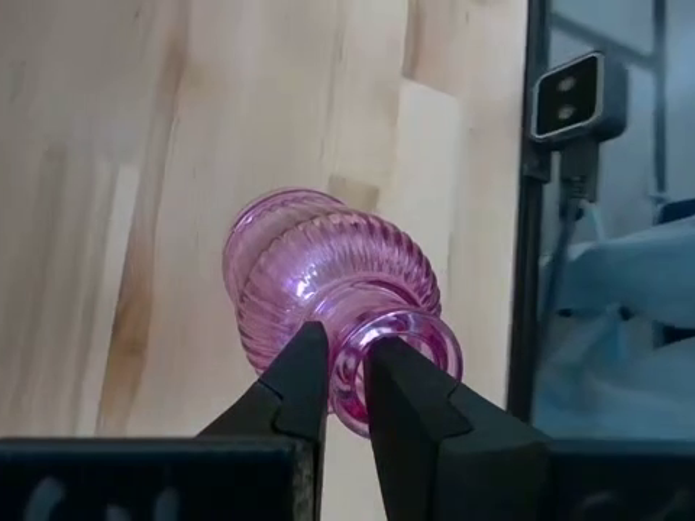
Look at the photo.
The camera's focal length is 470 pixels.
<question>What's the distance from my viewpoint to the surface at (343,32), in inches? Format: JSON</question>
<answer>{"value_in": 10.4}</answer>
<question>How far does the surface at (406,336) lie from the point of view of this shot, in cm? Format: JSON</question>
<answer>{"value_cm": 10.4}</answer>
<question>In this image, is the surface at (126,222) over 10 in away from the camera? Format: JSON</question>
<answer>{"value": false}</answer>
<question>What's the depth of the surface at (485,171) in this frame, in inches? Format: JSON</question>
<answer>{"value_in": 12.0}</answer>
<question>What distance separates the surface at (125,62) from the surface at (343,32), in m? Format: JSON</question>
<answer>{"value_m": 0.121}</answer>
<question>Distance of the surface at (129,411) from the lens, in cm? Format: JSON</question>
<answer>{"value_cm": 19.7}</answer>
